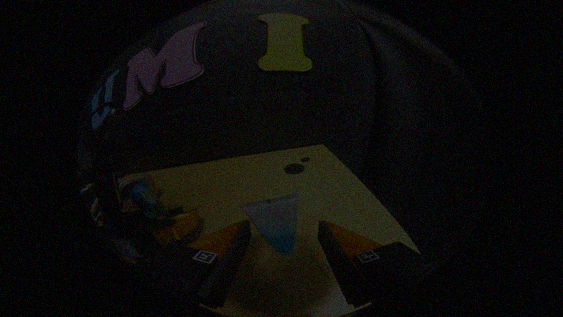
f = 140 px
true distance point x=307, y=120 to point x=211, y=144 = 33.9 cm
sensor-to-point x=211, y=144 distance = 43.2 cm
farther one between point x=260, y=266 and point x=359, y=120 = point x=359, y=120
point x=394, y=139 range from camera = 39.2 cm
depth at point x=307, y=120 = 44.9 cm
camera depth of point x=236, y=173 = 39.4 cm
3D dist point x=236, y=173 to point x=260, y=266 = 29.9 cm
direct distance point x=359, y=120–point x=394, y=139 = 16.4 cm
